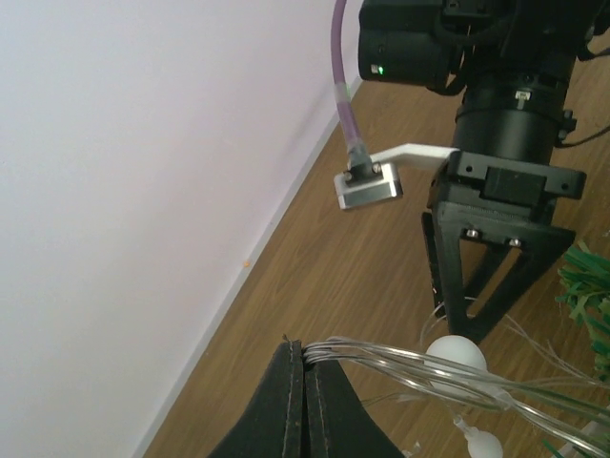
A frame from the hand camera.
- Along the viewing direction, how far away is the spot at pixel (281, 151)?
- 48.5 cm.
- Between the spot at pixel (308, 140) and the spot at pixel (416, 200), which is nearer the lens?
- The spot at pixel (416, 200).
- What's the distance to the spot at pixel (46, 87) from the camera position?
- 30.7 cm.
- Depth-wise, which is further back, the spot at pixel (303, 154) or the spot at pixel (386, 278)?
- The spot at pixel (303, 154).
- What is the distance between the camera and the spot at pixel (276, 217)?
- 49.7 cm.
